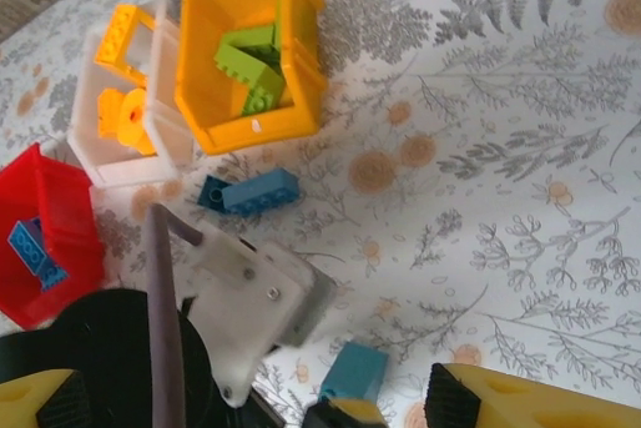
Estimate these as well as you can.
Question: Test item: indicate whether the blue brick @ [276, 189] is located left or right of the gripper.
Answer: right

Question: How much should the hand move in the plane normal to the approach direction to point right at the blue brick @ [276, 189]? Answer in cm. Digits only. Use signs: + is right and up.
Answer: (2.3, -9.5)

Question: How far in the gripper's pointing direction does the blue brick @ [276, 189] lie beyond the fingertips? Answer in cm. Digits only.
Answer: 31.8

